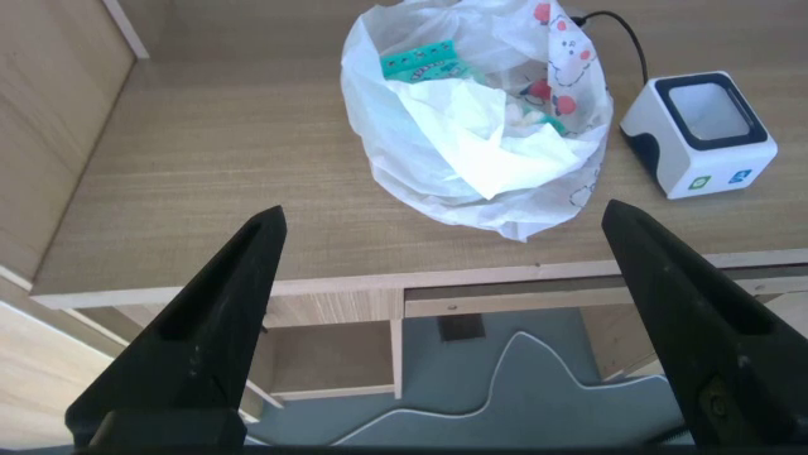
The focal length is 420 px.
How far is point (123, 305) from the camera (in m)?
0.379
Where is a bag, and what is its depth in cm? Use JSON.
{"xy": [493, 176], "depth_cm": 33.9}
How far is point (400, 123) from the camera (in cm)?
34.3
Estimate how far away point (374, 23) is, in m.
0.425
